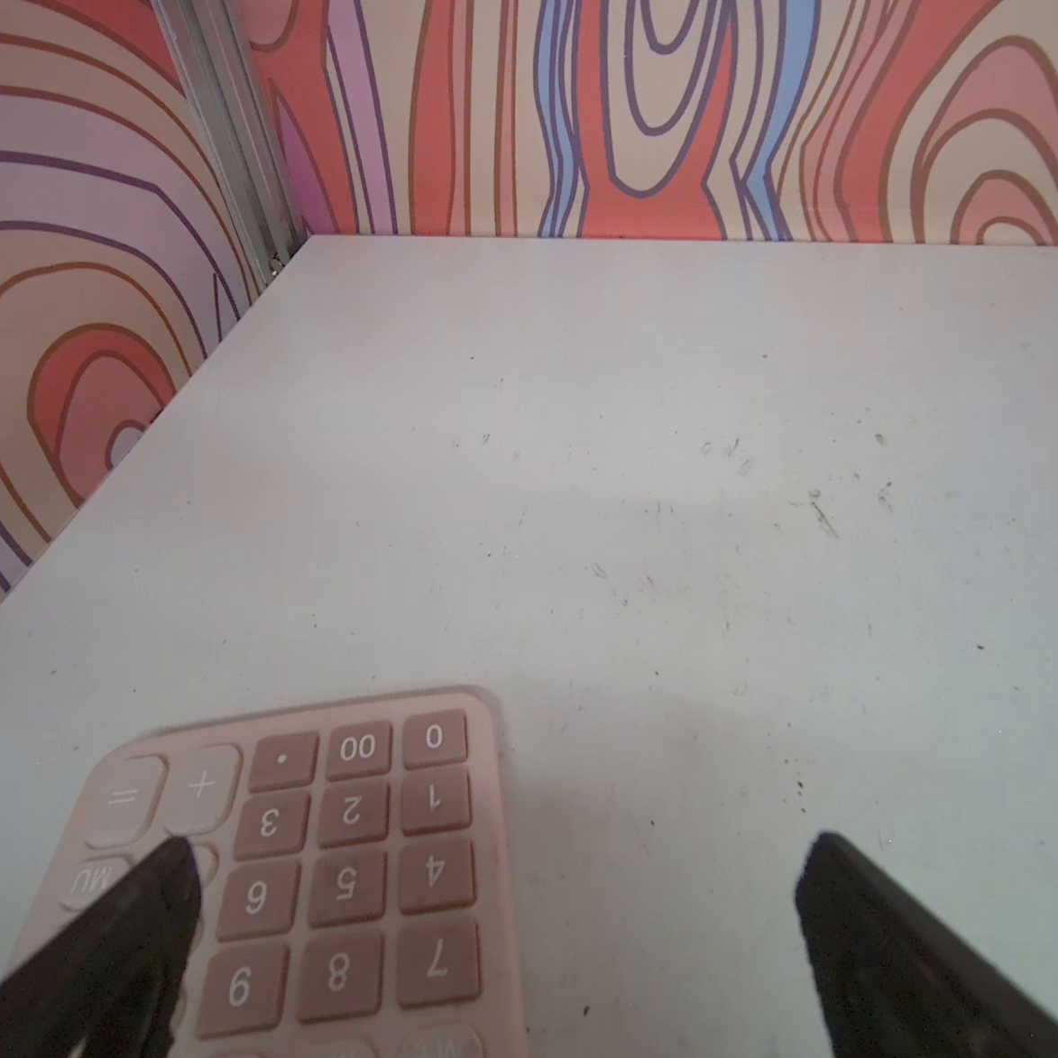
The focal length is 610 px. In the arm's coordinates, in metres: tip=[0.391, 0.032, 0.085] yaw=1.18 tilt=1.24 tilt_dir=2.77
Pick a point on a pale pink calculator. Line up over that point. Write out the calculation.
Pale pink calculator: pixel (336, 809)
Going straight down, the gripper lands at: (508, 964)
Offset right in the picture ≈ -0.045 m
Offset up in the picture ≈ 0.035 m
Picture right, in the arm's axes = (cos(yaw), sin(yaw)) = (cos(1.18), sin(1.18)) = (0.381, 0.925)
Picture up, in the arm's axes = (-sin(yaw), cos(yaw)) = (-0.925, 0.381)
Move = offset right · picture right + offset up · picture up = -0.045 · (0.381, 0.925) + 0.035 · (-0.925, 0.381) = (-0.050, -0.028) m
Goal = tip + move = (0.391, 0.032) + (-0.050, -0.028) = (0.341, 0.004) m
Length of the move = √((-0.050)² + (-0.028)²) = 0.057 m
Lined up before the move (within 0.02 m)? 0.057 ≥ 0.02, so no
